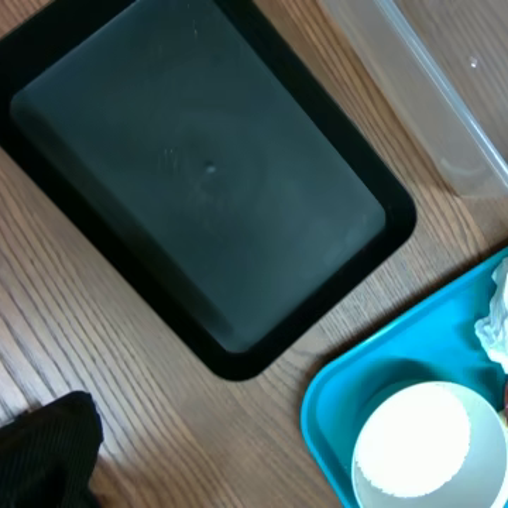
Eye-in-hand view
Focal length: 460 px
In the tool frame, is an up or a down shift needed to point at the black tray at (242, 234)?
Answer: Move the gripper down.
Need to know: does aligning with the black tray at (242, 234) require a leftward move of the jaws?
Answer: yes
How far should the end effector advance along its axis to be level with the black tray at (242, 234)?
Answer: 9.8 inches more.
